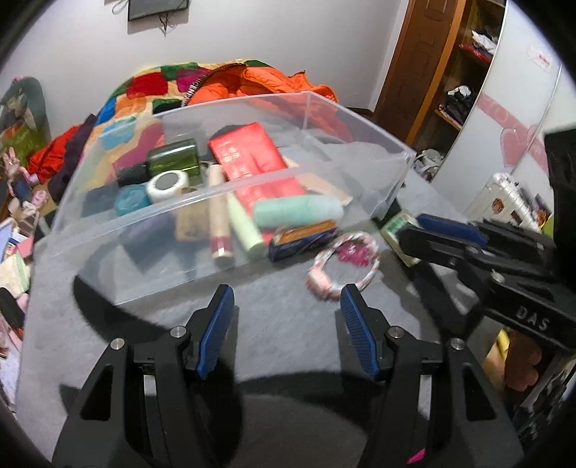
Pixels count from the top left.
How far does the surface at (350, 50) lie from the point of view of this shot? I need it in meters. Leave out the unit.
1.455
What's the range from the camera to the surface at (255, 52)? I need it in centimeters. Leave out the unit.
124.4
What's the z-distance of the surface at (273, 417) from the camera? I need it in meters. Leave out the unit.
0.090
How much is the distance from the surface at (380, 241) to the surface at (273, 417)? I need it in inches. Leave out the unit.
6.4
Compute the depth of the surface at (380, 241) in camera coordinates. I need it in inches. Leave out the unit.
7.4
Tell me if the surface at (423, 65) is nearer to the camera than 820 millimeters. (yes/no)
No
